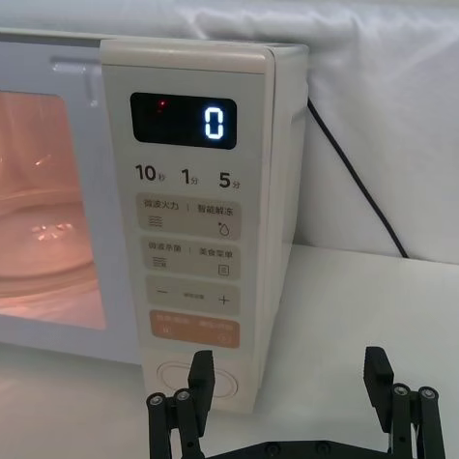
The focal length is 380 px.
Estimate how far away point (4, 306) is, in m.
0.309
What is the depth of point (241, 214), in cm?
20.2
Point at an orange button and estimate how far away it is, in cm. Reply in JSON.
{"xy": [185, 328], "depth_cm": 24.3}
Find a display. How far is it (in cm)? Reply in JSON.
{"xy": [171, 120], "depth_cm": 18.4}
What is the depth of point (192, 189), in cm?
19.9
